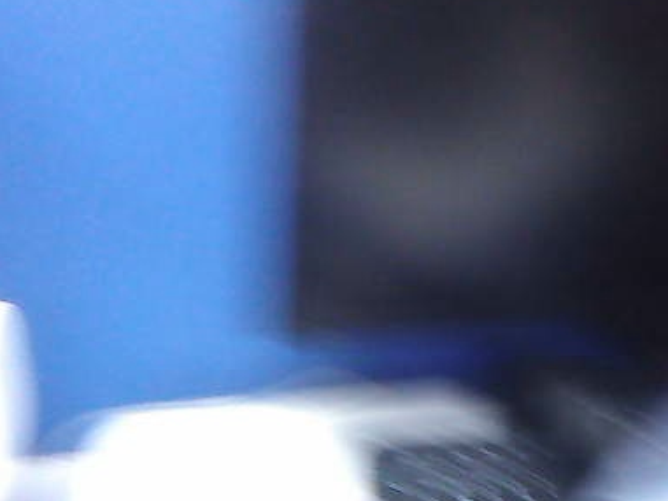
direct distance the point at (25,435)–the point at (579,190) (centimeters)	43
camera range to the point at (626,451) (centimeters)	44
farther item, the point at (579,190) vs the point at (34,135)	point at (34,135)
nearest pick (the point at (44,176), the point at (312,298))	point at (312,298)
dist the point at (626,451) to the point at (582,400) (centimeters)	4
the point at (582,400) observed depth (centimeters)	47
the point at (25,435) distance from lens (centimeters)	60
